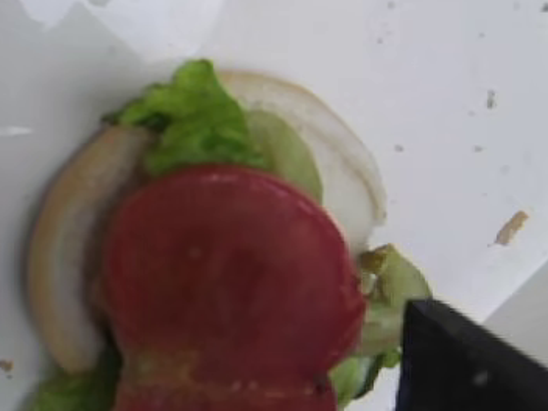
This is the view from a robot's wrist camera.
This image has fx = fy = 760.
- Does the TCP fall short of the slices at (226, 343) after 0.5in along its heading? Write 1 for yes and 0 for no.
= 1
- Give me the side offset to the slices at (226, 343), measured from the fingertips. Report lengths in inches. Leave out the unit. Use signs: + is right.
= 0.4
